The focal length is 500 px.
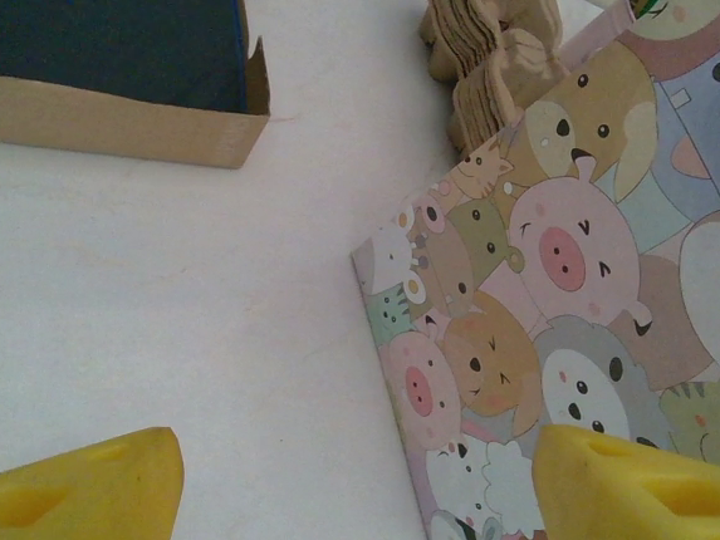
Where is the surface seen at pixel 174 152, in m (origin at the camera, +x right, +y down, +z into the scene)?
(-0.109, -0.069, 0.285)

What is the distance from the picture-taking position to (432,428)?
0.28 m

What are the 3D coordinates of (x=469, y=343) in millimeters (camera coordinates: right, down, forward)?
(56, 38, 254)

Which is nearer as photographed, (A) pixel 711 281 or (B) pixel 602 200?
(A) pixel 711 281

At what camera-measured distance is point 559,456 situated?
0.08 metres

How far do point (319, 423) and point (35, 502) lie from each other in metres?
0.23

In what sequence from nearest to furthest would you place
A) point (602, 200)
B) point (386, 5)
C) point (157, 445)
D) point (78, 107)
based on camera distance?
1. point (157, 445)
2. point (602, 200)
3. point (78, 107)
4. point (386, 5)

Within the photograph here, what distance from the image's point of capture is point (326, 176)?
0.35 meters

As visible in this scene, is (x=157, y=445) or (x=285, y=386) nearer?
(x=157, y=445)

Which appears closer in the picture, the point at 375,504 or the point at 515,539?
the point at 515,539

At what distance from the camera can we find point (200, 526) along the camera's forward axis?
242mm

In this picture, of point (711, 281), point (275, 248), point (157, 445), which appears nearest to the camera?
point (157, 445)

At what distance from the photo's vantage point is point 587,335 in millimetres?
196

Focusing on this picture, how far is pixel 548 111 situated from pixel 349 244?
0.17 metres

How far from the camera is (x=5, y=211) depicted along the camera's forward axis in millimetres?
244

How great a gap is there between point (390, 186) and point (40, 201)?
231mm

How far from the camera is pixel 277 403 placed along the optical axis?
0.28 meters

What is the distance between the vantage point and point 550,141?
198 millimetres

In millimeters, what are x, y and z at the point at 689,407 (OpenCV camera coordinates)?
(110, 46, 166)

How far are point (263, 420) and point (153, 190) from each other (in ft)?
0.48

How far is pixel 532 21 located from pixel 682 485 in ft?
1.47

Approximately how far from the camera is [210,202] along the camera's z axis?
301 mm

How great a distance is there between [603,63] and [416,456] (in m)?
0.23
